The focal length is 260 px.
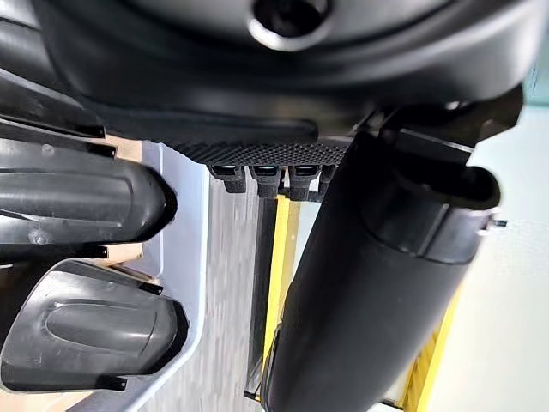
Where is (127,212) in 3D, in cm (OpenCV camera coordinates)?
(-22.5, -0.9, 35.9)

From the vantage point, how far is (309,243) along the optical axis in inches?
3.22

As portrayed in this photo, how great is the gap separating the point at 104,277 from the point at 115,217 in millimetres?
80

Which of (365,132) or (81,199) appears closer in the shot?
(365,132)

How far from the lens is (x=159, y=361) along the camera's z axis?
1.360 ft

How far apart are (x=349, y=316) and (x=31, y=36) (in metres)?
0.333

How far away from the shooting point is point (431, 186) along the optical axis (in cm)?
6.1

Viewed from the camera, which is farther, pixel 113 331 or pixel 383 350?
pixel 113 331

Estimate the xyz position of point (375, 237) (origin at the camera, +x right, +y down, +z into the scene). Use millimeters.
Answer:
(21, 5, 62)

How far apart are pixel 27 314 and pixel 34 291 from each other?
22mm

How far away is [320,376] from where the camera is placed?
3.22 inches

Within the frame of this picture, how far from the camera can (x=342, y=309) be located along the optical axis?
70mm

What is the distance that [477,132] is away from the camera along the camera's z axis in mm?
59

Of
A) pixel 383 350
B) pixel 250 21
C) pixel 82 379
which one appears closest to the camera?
pixel 250 21

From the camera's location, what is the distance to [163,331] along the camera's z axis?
41.4 centimetres

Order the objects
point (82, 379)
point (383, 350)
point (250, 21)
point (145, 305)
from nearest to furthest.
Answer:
point (250, 21) < point (383, 350) < point (82, 379) < point (145, 305)

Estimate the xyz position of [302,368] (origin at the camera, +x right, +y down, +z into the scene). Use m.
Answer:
(0.004, 0.048, 0.084)

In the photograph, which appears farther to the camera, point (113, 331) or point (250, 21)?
point (113, 331)

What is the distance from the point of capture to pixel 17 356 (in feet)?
0.780

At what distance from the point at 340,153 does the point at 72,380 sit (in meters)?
0.380

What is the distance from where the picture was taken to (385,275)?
0.063m

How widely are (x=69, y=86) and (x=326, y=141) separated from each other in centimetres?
6.6
